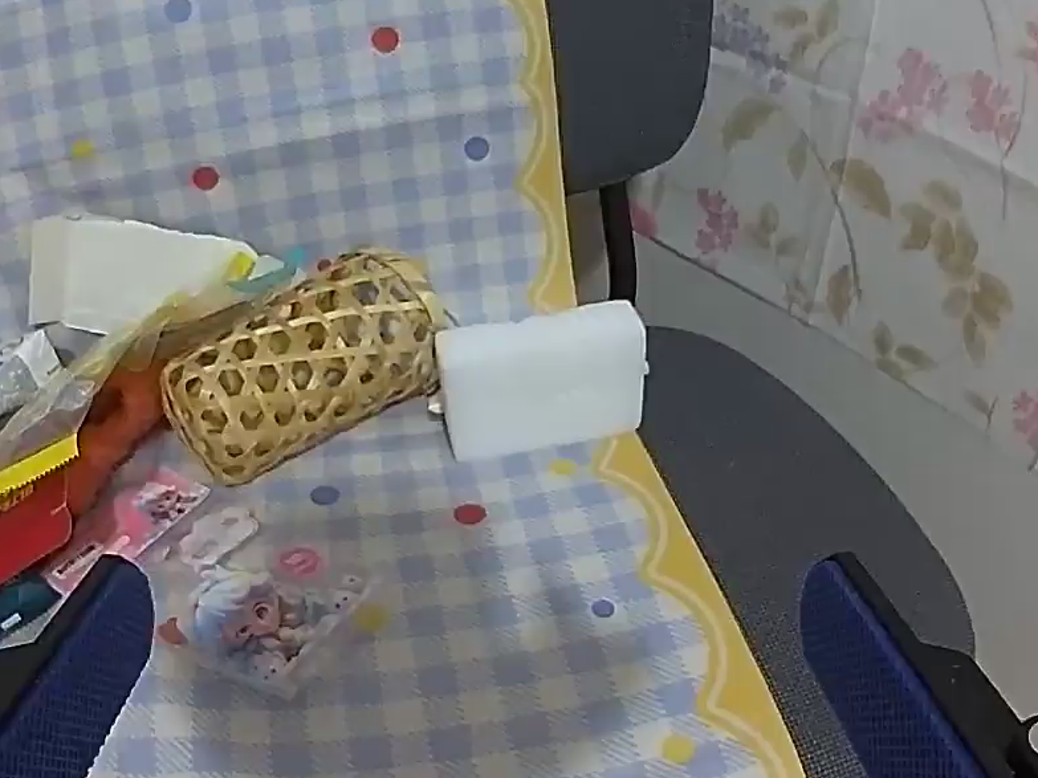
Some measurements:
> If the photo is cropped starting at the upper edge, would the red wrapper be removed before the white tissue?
no
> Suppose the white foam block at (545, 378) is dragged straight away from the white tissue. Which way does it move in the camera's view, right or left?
right
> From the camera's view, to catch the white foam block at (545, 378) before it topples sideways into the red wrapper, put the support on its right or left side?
left
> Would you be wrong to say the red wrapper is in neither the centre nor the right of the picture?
no
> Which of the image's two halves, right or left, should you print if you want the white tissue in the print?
left
